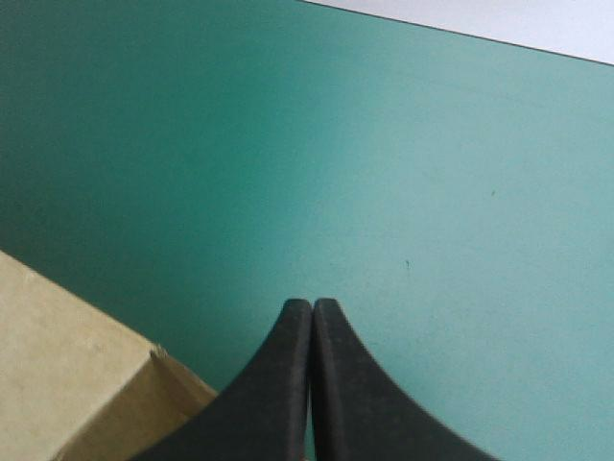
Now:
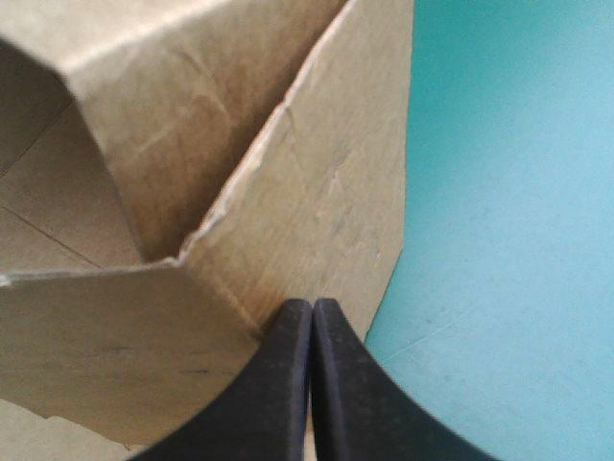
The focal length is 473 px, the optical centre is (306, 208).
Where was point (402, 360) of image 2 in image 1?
hidden
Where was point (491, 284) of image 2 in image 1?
hidden
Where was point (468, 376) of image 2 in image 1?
hidden
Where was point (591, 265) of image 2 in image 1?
[371, 277]
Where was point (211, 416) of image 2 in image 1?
on the gripper
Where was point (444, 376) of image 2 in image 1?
hidden
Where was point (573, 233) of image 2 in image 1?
[356, 258]
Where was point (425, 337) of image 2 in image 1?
hidden
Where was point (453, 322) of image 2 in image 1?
hidden
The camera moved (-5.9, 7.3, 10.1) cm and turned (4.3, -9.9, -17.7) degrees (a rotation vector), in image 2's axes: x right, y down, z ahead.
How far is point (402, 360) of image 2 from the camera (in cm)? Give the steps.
In image 1: hidden, so can't triangulate
Depth ≈ 24.3 cm
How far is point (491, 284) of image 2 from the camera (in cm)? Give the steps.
In image 1: hidden, so can't triangulate
Depth ≈ 25.2 cm
